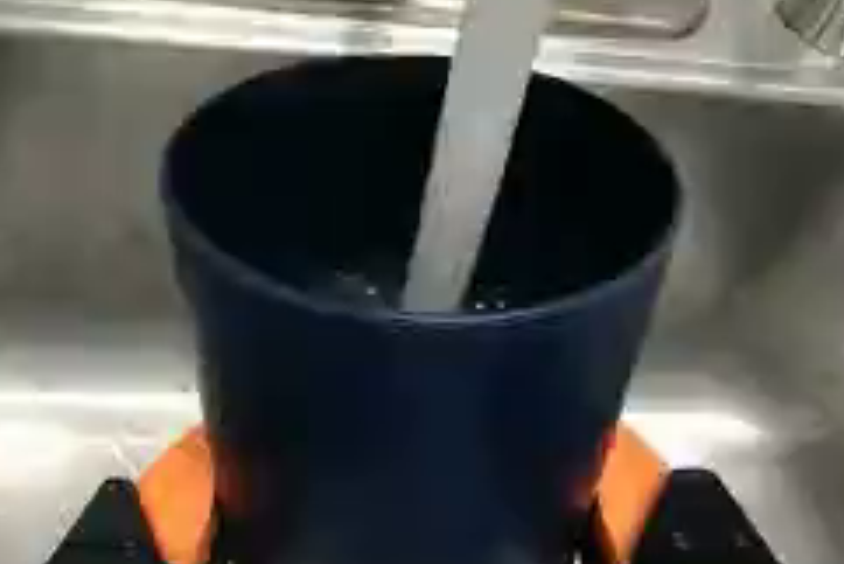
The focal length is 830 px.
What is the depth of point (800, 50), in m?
0.354
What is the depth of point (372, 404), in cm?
10.8
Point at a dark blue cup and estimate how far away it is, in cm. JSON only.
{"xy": [407, 460], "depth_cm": 11.5}
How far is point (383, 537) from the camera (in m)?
0.126
